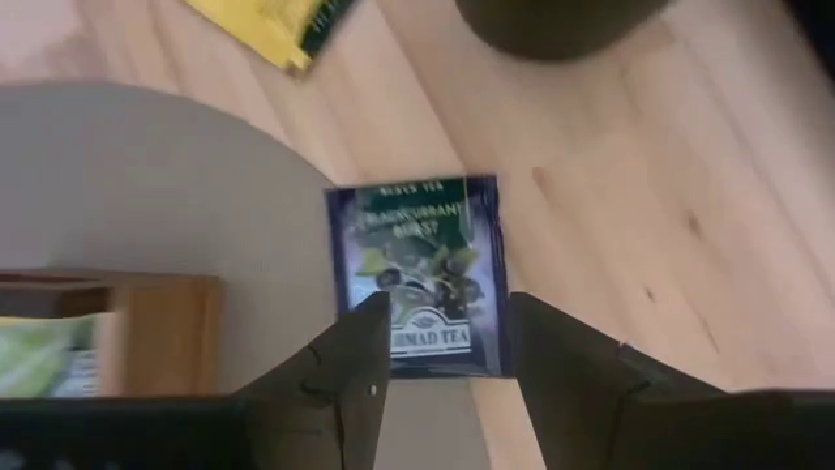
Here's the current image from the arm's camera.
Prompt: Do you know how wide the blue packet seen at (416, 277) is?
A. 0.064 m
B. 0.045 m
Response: A. 0.064 m

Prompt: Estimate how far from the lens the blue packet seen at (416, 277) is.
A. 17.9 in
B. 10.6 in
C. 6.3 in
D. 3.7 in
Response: C. 6.3 in

